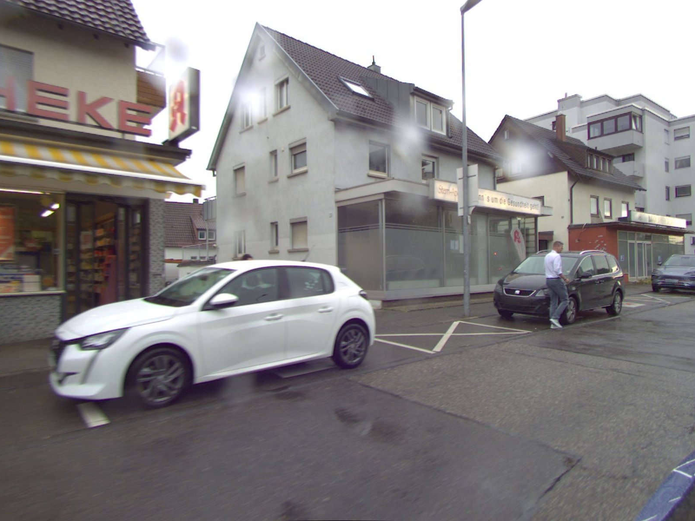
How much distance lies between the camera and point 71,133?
6.81m

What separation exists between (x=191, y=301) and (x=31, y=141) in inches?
175

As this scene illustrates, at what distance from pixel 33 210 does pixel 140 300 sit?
1025 cm

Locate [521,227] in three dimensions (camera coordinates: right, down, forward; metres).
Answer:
(6.84, -1.25, 17.07)

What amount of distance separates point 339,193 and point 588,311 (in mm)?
7896

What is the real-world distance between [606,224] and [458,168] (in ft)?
54.5

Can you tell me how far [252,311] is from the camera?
16.2 feet

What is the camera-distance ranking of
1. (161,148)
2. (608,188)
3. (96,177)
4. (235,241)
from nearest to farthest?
(96,177), (161,148), (235,241), (608,188)

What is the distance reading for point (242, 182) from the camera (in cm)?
1895

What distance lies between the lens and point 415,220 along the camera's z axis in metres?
16.6

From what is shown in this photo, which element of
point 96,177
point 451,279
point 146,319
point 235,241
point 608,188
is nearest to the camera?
point 146,319

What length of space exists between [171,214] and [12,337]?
39.4 metres

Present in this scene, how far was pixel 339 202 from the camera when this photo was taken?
13.8 metres

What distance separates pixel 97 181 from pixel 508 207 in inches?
532

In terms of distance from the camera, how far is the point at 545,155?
26.4 metres

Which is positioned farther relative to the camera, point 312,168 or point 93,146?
point 312,168

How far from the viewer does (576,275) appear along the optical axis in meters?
10.4

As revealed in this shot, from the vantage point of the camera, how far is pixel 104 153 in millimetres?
7238

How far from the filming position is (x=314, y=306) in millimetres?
5501

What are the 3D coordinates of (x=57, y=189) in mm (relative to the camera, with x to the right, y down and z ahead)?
(-4905, -1159, 7196)

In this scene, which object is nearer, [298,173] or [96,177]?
[96,177]

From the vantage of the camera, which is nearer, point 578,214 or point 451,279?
point 451,279

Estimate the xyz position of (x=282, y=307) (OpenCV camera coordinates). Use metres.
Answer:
(-0.79, 0.55, 5.19)
